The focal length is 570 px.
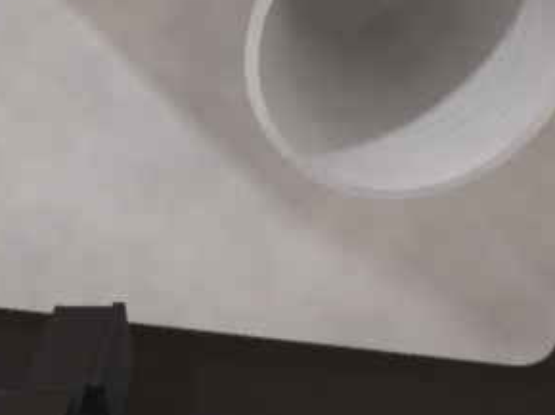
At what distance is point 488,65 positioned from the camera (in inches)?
6.24

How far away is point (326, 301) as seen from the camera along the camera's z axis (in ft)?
1.05

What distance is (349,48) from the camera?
0.21 metres

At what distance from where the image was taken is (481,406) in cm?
52.1

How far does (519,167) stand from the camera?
27.3 centimetres

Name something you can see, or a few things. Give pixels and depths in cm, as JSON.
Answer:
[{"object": "cup", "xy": [412, 35], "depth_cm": 20.1}]

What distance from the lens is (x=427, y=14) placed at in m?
0.20
